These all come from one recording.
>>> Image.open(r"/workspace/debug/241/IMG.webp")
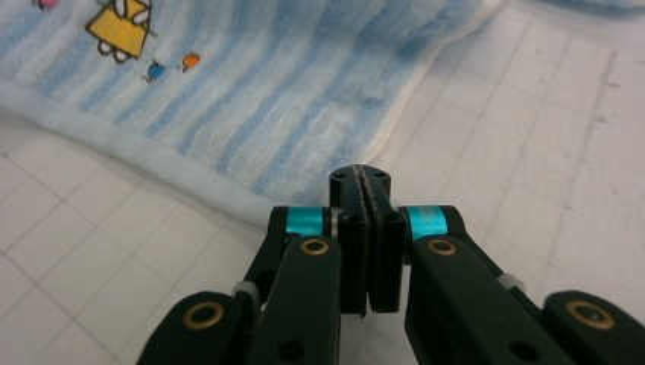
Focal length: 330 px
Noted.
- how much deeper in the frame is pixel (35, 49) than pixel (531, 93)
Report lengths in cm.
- Approx. 2.3cm
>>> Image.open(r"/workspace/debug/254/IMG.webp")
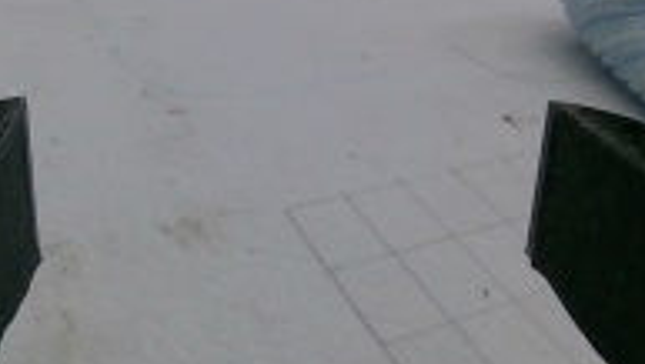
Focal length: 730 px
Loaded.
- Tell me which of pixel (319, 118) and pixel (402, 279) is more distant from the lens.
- Pixel (319, 118)
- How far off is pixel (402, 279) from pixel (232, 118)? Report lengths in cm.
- Approx. 7.7cm
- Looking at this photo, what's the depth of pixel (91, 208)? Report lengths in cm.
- Approx. 18.5cm
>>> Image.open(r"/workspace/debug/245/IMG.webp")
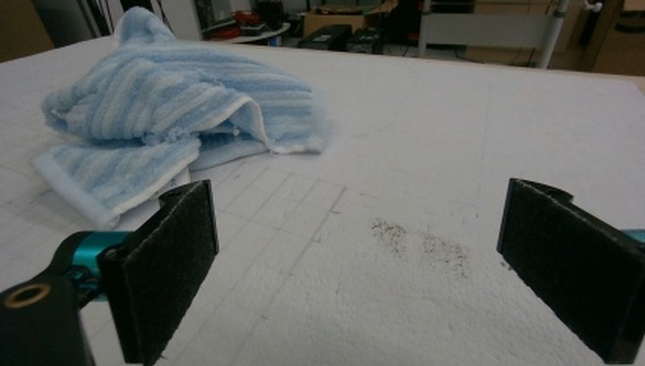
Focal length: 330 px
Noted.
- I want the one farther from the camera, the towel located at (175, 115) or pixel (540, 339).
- The towel located at (175, 115)
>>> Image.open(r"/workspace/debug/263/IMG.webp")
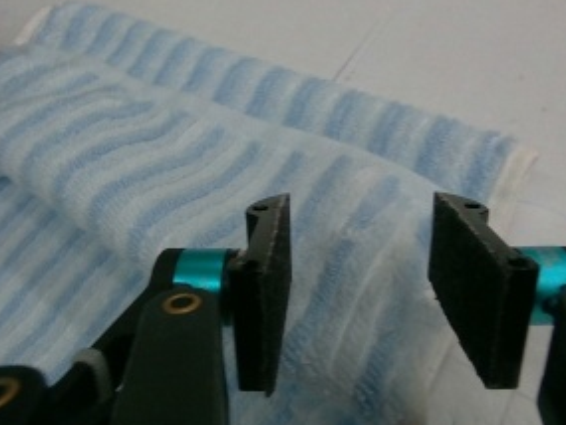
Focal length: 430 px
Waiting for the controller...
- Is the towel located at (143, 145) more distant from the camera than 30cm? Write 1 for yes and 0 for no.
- 0
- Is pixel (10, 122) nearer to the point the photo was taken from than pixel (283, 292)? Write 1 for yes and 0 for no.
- 0
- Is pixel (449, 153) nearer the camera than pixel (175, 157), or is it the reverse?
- Pixel (449, 153)
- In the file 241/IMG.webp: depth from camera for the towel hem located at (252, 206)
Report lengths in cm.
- Approx. 11.9cm
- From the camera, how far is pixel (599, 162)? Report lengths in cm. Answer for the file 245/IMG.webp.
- Approx. 21.4cm
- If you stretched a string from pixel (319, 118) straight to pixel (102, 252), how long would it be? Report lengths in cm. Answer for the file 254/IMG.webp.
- Approx. 9.1cm
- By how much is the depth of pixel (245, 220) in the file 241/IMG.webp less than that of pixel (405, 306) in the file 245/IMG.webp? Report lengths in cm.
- 2.2cm
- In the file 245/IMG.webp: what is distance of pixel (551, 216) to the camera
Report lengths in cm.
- Approx. 7.7cm
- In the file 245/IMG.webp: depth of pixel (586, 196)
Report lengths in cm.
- Approx. 18.9cm
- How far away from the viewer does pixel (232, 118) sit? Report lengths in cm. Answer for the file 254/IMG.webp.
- Approx. 22.9cm
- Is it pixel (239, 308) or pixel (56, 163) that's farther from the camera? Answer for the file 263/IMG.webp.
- Pixel (56, 163)
